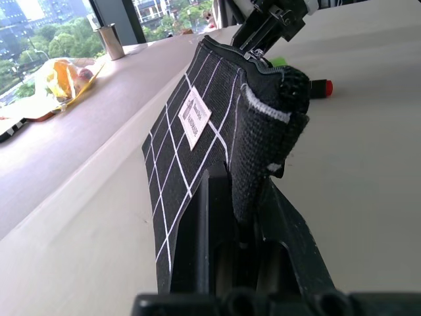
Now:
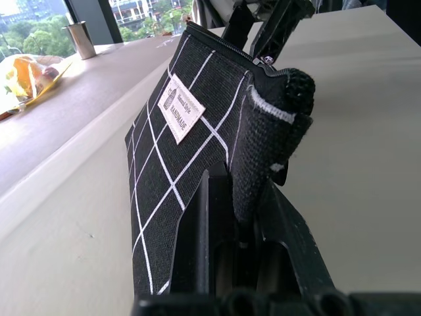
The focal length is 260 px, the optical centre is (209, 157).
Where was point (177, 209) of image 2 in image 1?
hidden
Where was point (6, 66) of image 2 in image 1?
[46, 69]
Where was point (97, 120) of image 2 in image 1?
[136, 117]
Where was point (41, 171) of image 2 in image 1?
[91, 165]
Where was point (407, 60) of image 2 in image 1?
out of view
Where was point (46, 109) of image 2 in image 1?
[85, 108]
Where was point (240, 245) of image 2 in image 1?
on the gripper
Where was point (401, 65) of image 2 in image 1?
out of view
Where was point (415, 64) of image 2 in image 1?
out of view
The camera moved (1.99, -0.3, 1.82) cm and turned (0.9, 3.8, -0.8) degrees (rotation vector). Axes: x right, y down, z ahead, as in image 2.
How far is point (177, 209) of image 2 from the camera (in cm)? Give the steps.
In image 1: hidden, so can't triangulate
Estimated depth ≈ 12.6 cm
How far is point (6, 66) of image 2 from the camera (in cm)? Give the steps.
In image 1: (46, 69)
Lens distortion: too large to triangulate
Estimated depth ≈ 44.7 cm
